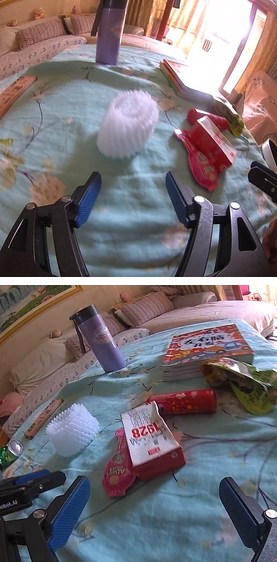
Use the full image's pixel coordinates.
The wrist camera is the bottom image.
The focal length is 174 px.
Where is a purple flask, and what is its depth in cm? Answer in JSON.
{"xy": [100, 341], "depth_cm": 37.3}
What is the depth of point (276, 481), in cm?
11.8
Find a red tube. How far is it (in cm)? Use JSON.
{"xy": [184, 402], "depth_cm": 20.6}
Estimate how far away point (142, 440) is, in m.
0.175
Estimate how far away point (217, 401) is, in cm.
21.6
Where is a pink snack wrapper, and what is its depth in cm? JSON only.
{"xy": [117, 472], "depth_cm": 17.9}
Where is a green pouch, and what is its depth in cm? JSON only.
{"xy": [247, 385], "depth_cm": 19.0}
